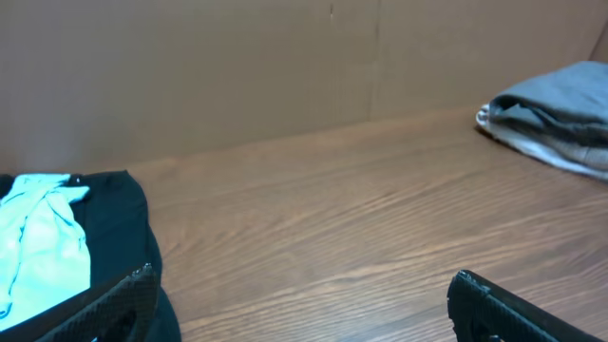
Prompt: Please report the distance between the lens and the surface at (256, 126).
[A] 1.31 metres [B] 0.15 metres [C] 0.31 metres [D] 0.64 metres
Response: [D] 0.64 metres

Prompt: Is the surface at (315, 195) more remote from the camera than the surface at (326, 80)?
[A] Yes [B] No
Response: [B] No

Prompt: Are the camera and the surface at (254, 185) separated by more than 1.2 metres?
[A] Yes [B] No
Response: [B] No

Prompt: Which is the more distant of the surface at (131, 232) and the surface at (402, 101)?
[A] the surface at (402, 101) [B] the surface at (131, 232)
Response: [A] the surface at (402, 101)

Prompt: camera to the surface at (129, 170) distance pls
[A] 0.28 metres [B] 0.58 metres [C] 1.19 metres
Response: [B] 0.58 metres

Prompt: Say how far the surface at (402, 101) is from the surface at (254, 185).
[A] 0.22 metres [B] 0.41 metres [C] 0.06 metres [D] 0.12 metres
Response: [B] 0.41 metres

